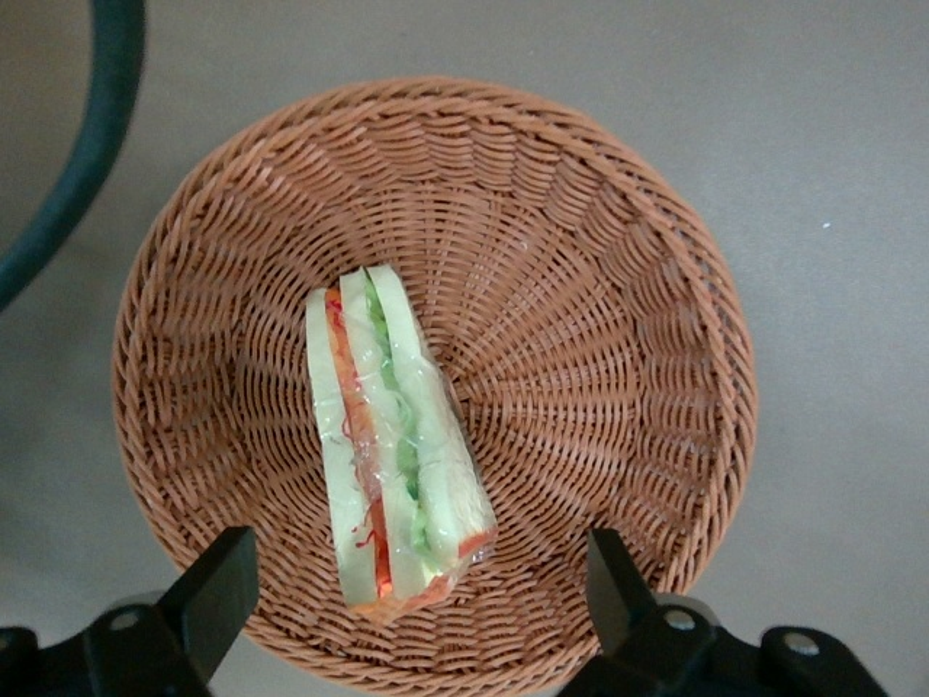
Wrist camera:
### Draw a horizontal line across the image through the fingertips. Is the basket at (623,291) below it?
No.

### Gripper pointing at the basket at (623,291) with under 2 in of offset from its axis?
No.

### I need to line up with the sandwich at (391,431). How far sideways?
Looks like 17 mm left.

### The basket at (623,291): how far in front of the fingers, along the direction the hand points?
About 122 mm, forward only.

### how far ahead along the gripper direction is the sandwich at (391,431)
That'd be 57 mm.

